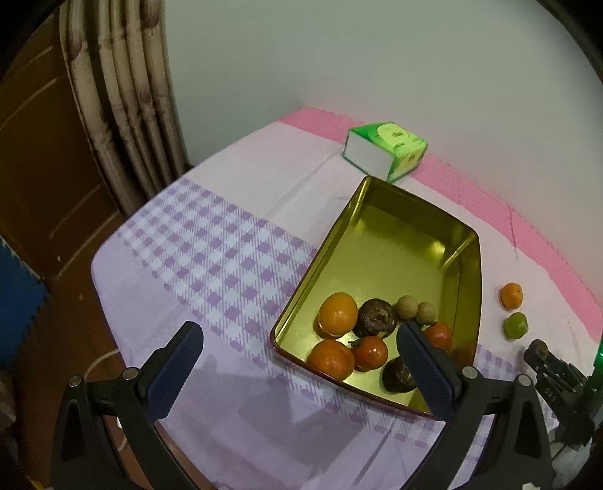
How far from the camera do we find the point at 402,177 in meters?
0.373

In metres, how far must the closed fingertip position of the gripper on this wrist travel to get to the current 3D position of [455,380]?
0.090

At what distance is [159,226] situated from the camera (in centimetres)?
26.8

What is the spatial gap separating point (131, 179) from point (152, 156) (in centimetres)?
14.5

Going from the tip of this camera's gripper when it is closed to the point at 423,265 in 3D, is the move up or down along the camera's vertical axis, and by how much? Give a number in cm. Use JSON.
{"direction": "up", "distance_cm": 2.3}

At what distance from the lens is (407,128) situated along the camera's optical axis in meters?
0.435

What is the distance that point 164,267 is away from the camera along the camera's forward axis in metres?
0.235

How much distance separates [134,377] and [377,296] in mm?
227

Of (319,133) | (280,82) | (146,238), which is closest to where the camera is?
(146,238)

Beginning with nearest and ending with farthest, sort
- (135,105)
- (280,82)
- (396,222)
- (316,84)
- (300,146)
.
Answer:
1. (396,222)
2. (300,146)
3. (316,84)
4. (280,82)
5. (135,105)

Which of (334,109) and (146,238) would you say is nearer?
(146,238)

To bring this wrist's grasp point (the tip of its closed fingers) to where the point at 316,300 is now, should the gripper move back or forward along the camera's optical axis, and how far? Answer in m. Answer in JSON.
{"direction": "forward", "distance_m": 0.099}

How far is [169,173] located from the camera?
0.961 meters

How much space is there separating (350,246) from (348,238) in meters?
0.012

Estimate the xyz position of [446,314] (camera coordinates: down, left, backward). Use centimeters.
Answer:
(6.9, -17.3, -22.9)

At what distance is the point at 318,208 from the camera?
300mm

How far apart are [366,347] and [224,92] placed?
32.48 inches

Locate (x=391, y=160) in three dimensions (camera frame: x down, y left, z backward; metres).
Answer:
(-0.144, -0.137, -0.309)

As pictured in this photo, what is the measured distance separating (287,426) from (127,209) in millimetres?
1115

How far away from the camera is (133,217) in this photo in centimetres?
27.2

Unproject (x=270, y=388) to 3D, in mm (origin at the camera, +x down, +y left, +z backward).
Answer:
(116, 26, -180)

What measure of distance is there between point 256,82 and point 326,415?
764 millimetres

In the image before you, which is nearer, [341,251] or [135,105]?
[341,251]

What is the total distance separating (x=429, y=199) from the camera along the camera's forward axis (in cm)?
34.6

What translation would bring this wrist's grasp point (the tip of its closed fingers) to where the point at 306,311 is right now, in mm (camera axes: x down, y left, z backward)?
(19, -7, -91)

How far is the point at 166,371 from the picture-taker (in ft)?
0.225

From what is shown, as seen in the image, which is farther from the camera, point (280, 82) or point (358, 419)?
point (280, 82)
